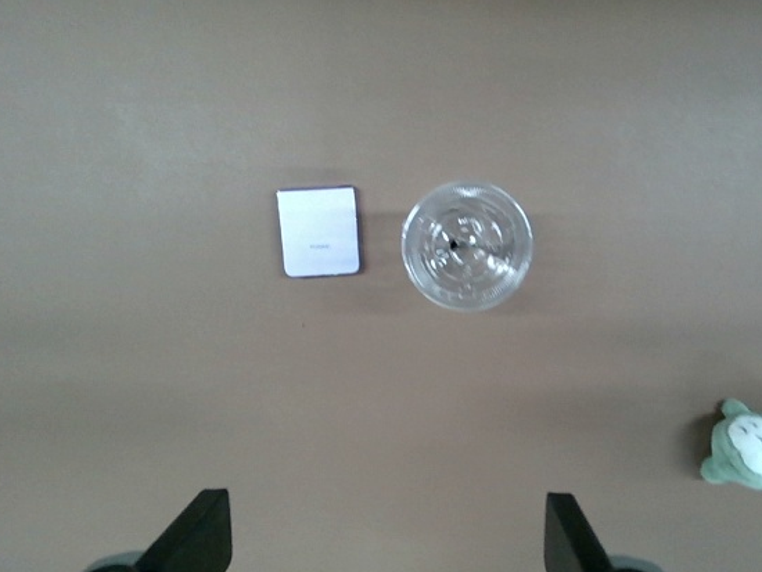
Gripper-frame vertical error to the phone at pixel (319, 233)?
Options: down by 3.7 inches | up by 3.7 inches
up by 3.7 inches
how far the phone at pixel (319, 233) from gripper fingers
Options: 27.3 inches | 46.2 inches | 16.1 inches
16.1 inches
